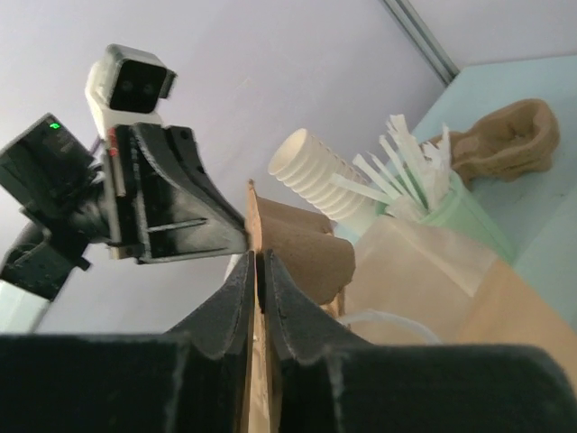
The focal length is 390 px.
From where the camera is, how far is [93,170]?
0.32 meters

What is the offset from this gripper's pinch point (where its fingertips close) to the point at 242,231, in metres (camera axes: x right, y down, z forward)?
(-0.017, -0.008, 0.088)

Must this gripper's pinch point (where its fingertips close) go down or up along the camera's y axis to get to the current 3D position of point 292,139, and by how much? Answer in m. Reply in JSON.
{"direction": "up", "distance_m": 0.141}

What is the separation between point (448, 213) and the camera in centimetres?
44.2

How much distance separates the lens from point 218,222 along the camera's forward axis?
0.794 feet

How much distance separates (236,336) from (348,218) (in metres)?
0.58

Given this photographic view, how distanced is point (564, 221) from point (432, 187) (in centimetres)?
21.7

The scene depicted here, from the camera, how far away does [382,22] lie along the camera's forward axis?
0.81m

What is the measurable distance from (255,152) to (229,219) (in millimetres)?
568

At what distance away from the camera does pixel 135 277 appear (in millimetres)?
774

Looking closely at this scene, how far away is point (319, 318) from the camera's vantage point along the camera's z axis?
0.09m

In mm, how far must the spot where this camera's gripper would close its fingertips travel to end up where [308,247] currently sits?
26

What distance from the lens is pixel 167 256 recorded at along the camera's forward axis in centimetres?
26.6

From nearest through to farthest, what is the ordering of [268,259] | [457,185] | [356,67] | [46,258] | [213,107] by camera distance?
1. [268,259]
2. [46,258]
3. [457,185]
4. [213,107]
5. [356,67]

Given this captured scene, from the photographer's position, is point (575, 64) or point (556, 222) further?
point (575, 64)

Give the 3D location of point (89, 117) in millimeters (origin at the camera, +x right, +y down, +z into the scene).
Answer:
(-353, -175, 665)

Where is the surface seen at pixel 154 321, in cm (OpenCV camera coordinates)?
(-28.8, 22.6, 81.5)

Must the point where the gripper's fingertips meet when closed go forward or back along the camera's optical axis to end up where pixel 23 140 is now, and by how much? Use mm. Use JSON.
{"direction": "forward", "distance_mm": 132}

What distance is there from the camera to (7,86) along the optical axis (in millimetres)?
608

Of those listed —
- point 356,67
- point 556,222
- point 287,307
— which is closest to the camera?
point 287,307

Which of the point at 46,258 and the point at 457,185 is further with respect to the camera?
the point at 457,185

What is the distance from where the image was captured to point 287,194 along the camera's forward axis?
84.5 centimetres

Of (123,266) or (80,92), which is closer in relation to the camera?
(80,92)

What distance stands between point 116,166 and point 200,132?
0.50m

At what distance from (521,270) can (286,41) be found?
22.10 inches

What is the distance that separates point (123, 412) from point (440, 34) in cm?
93.8

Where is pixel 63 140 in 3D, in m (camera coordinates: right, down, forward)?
(-0.181, -0.061, 0.300)
